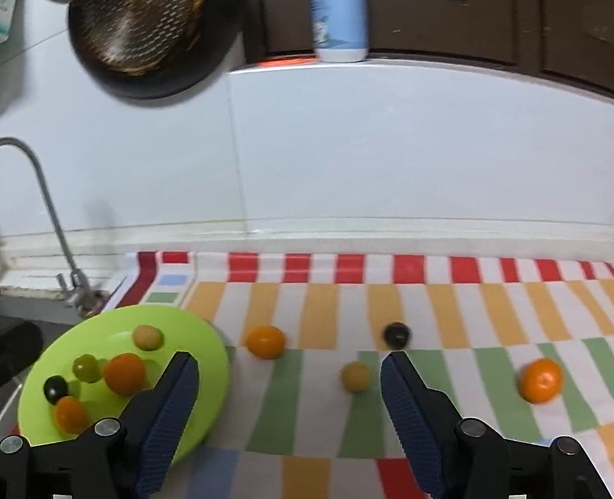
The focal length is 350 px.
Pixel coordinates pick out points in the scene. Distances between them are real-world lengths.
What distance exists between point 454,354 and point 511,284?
0.16 m

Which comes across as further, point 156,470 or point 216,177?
point 216,177

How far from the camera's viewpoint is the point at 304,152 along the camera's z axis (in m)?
0.40

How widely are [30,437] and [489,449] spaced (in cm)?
33.8

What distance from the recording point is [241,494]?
204 millimetres

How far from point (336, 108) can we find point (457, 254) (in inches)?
9.34

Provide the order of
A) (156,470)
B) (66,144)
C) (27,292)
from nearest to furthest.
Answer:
(156,470) → (66,144) → (27,292)

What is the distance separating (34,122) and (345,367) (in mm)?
524

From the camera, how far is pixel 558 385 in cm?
23.1

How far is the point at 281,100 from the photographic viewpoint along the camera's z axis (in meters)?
0.37

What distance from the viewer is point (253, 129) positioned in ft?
1.26

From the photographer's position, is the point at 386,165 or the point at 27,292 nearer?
the point at 386,165

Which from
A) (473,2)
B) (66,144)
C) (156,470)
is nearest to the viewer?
(156,470)

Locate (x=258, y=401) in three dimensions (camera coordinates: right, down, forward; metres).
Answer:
(-0.041, 0.129, 0.280)

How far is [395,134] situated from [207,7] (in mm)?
247

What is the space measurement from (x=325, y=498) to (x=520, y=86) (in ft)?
1.49

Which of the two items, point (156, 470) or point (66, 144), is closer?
point (156, 470)

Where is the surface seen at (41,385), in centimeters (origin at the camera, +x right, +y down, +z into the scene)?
(-26.5, 13.5, 26.1)

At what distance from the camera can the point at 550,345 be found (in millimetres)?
304

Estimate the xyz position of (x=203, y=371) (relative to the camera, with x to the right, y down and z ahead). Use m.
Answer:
(-0.092, 0.108, 0.291)

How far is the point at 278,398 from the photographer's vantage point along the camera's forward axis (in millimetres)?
282

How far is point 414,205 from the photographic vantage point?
421 millimetres

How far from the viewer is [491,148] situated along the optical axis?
37.5cm
